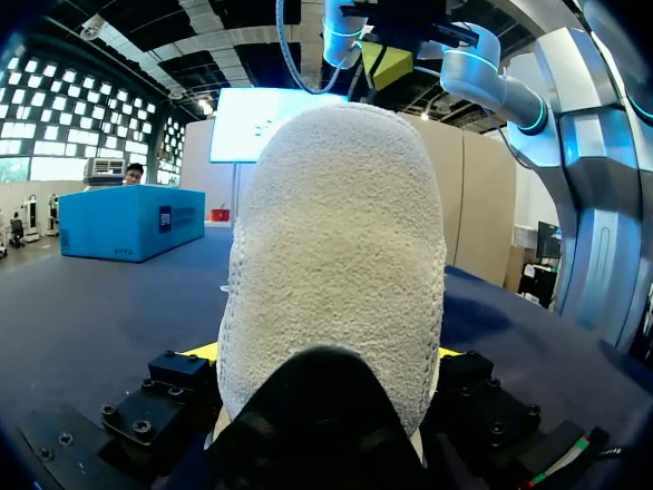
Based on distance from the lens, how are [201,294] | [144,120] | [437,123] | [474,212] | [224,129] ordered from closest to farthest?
[201,294] < [224,129] < [437,123] < [474,212] < [144,120]

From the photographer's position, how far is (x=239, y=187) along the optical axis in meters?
1.916

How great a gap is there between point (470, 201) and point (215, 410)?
273.5 centimetres

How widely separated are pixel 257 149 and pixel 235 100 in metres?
0.468

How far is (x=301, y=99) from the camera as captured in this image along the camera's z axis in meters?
1.594

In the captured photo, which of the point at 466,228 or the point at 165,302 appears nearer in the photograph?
the point at 165,302

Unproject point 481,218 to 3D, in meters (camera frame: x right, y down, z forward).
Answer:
(1.755, -0.307, 2.236)

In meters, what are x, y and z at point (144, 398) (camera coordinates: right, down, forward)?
(-0.052, 0.043, 0.041)

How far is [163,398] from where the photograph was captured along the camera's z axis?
0.045 m

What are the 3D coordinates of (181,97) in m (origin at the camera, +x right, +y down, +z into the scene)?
(-3.707, -3.848, 4.321)

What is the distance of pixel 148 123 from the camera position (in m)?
4.345

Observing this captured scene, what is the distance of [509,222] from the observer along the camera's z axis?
7.369 ft

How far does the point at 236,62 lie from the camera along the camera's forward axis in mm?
3433

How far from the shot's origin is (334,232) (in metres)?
0.053

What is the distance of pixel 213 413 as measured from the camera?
5.9 cm

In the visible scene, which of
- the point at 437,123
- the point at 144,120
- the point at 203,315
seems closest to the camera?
the point at 203,315

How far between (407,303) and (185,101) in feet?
23.287

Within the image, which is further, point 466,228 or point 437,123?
point 466,228

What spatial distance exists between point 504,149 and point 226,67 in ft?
16.753

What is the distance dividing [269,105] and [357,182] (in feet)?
6.221

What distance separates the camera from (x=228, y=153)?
1.564m

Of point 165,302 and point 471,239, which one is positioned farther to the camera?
point 471,239

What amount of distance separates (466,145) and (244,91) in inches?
88.58
